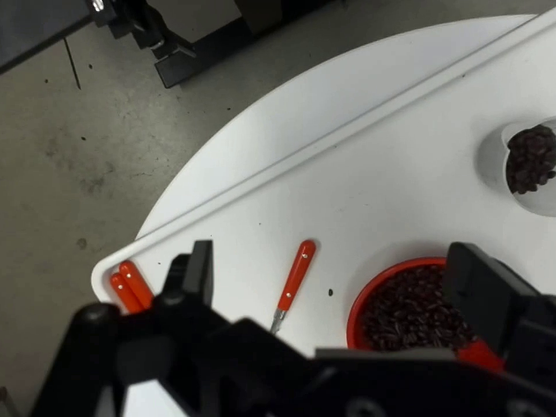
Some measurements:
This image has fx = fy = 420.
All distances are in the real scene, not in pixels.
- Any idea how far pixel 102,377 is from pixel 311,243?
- The distance is about 39.8 cm.
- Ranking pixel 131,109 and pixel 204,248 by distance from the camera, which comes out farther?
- I think pixel 131,109.
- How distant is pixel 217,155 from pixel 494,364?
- Approximately 35.1 cm.
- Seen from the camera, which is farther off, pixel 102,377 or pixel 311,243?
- It's pixel 311,243.
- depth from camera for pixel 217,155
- It's roughly 47.0 cm from the lens.
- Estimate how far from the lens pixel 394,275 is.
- Depth: 44.9 cm.
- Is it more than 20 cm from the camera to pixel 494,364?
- yes
